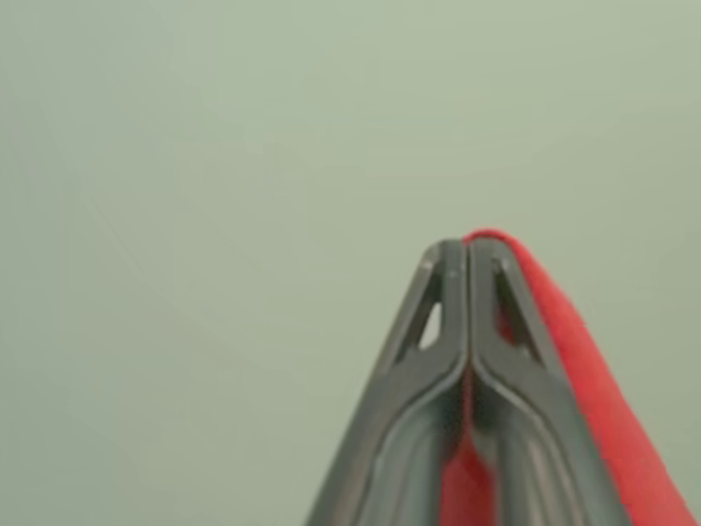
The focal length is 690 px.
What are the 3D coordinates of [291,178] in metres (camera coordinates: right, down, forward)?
(-0.048, -0.073, 0.589)

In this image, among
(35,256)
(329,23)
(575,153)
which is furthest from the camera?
(575,153)

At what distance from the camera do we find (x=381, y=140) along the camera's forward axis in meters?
0.615

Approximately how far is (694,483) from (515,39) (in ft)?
1.777

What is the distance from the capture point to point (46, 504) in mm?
536

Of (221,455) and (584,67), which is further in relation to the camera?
(584,67)

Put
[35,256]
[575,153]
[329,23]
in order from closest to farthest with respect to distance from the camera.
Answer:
[35,256] < [329,23] < [575,153]

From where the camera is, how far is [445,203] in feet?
2.092

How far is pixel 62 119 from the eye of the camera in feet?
1.746

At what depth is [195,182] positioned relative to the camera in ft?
1.849

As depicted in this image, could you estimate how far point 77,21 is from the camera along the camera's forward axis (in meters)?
0.533

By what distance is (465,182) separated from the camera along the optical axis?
2.109 feet

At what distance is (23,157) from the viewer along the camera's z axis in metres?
0.525

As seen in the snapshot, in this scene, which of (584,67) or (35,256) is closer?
(35,256)

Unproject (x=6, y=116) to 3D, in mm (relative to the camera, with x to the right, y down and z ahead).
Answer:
(-246, -107, 520)

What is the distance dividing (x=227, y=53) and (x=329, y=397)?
0.303 meters

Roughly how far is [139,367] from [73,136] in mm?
182

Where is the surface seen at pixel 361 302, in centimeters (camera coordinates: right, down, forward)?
(1.2, 3.5, 61.3)

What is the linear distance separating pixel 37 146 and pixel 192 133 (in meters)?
0.110

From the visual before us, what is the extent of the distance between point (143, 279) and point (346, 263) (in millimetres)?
165

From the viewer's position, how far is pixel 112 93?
1.778ft

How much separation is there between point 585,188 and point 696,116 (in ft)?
0.609

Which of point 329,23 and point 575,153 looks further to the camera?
point 575,153
